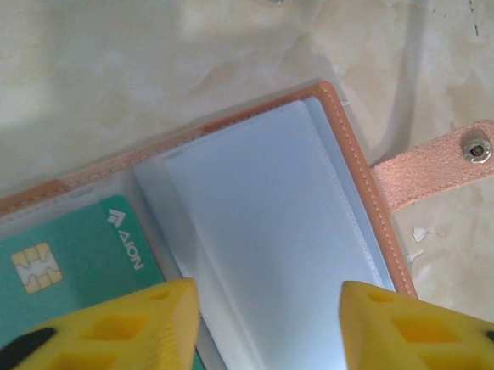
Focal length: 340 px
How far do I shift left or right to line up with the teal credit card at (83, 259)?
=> 5.0 cm left
